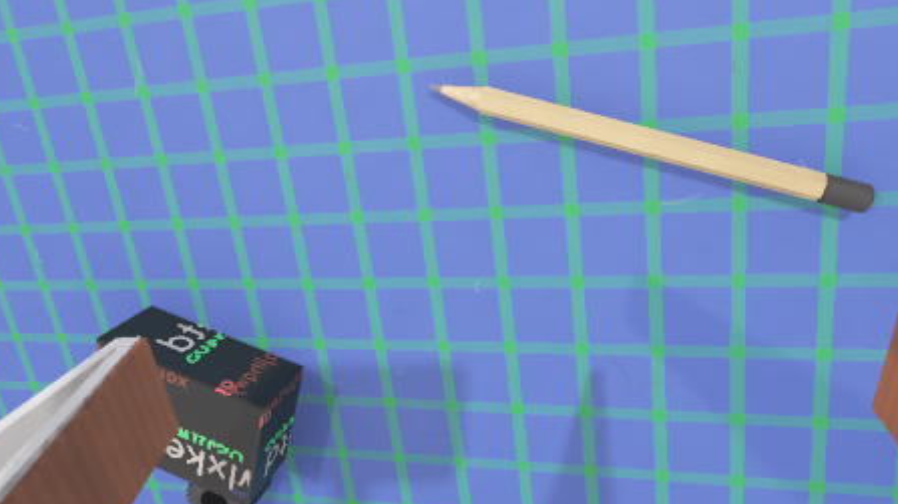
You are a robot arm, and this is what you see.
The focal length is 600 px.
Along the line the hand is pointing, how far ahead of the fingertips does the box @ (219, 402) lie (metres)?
Depth-wise, along the approach, the box @ (219, 402) lies in front of the fingers by 0.101 metres.
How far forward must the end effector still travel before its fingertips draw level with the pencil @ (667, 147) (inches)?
Along the tool axis, the pencil @ (667, 147) sits beyond the tool tip by 4.1 inches.
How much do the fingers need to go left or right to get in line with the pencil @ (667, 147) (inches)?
The left-right offset of the pencil @ (667, 147) with respect to the end effector is 1.9 inches to the right.
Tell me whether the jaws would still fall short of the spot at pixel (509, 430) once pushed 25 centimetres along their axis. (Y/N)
N
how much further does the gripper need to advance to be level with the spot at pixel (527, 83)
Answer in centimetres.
Only counting the approach direction, the spot at pixel (527, 83) is forward of the fingertip plane by 12.4 centimetres.
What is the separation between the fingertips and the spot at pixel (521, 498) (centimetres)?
The gap between the jaw tips and the spot at pixel (521, 498) is about 18.3 centimetres.
